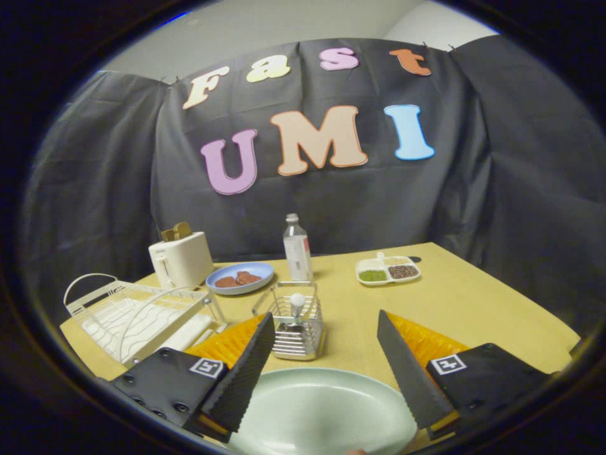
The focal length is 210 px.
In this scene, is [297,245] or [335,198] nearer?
[297,245]

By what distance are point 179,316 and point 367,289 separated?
1.269 ft

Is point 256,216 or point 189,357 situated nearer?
point 189,357

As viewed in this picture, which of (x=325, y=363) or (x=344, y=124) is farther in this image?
(x=344, y=124)

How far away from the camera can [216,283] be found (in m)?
0.55

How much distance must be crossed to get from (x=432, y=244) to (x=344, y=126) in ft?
2.04

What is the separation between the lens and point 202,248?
25.43 inches

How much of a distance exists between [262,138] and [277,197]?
0.983 feet

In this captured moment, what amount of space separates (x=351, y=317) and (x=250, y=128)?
88.1 centimetres

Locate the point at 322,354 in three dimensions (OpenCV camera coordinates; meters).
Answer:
(0.023, 0.223, 0.261)

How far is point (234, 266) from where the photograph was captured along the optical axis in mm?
657

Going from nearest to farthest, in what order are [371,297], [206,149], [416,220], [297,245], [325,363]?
[325,363] < [371,297] < [297,245] < [416,220] < [206,149]

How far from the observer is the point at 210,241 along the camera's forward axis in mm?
916

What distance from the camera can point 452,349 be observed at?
0.07m

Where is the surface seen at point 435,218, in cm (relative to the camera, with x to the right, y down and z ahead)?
(53.3, -4.6, 71.7)

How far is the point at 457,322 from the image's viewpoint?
0.23 m

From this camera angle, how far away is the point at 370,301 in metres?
0.39

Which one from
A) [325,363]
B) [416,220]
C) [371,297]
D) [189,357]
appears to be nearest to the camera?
[189,357]

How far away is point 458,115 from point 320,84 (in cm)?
63.9

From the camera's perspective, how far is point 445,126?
0.63m

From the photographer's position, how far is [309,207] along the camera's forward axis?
2.651 ft

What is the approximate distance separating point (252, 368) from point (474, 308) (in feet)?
1.26

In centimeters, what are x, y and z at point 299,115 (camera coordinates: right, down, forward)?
(-3.0, -53.6, 74.7)
